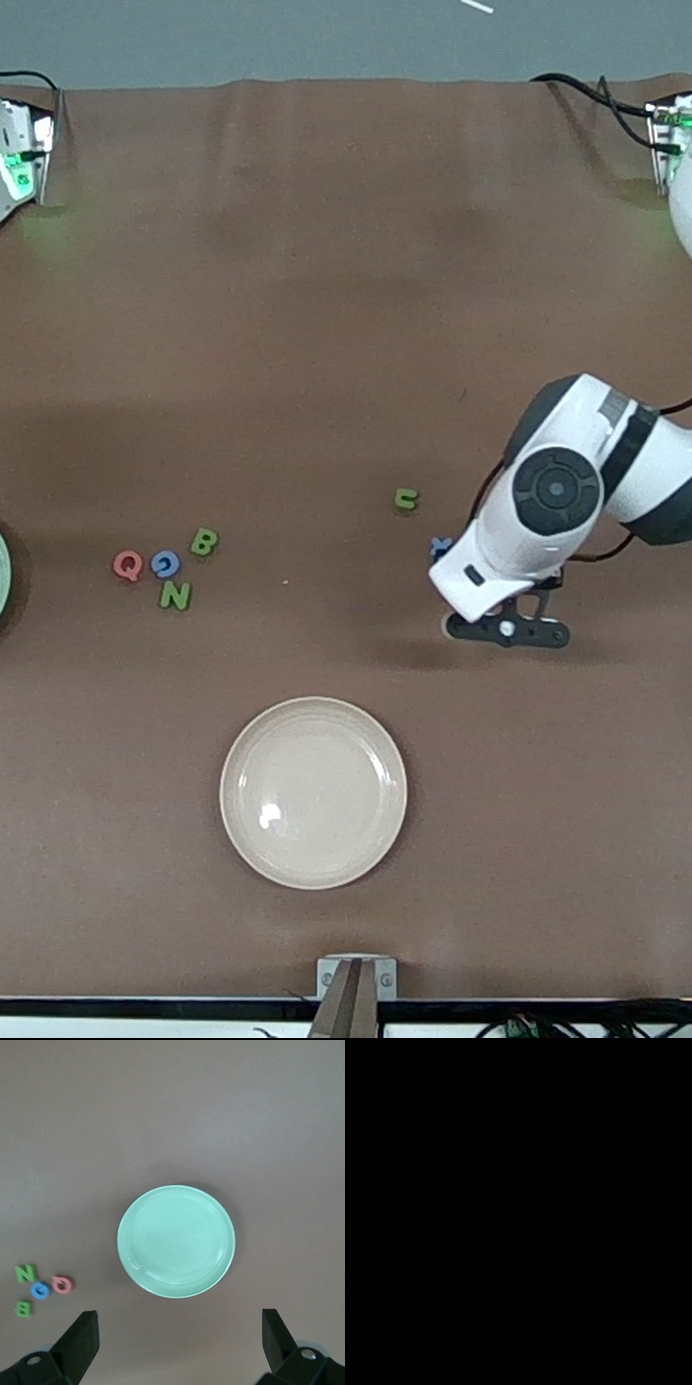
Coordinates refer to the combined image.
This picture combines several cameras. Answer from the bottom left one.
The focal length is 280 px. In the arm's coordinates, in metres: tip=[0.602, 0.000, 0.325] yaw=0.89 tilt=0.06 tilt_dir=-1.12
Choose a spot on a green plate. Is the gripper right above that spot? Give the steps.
Green plate: pixel (176, 1240)
Spot straight below the gripper: (195, 1215)
Offset right in the image ≈ -0.034 m
Offset up in the image ≈ -0.043 m
Image right, in the arm's axes = (cos(yaw), sin(yaw)) = (cos(0.89), sin(0.89)) = (0.629, 0.777)
Image up, in the arm's axes = (-sin(yaw), cos(yaw)) = (-0.777, 0.629)
Move = offset right · image right + offset up · image up = -0.034 · (0.629, 0.777) + (-0.043) · (-0.777, 0.629) = (0.012, -0.053) m
Target = tip + move = (0.602, 0.000) + (0.012, -0.053) = (0.614, -0.053) m
Distance to move = √(0.012² + (-0.053)²) = 0.054 m
Lined up (within 0.02 m)? 0.054 ≥ 0.02, so no
